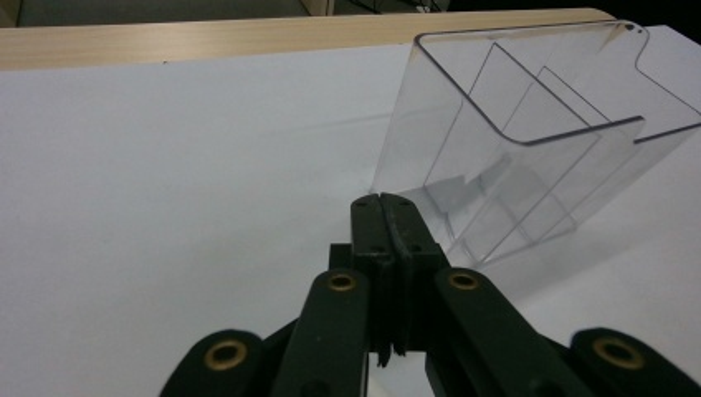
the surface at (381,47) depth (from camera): 32.8 centimeters.
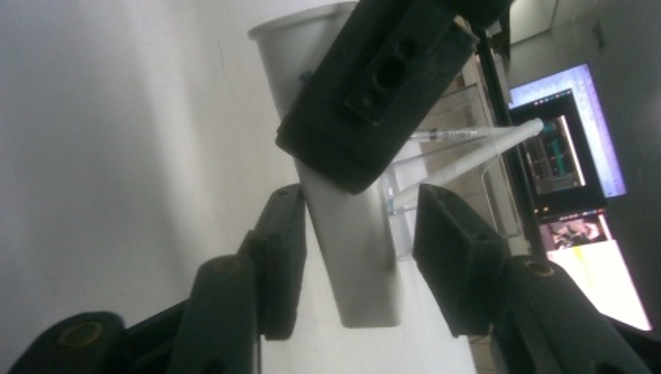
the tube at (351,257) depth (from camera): 9.9 centimeters.
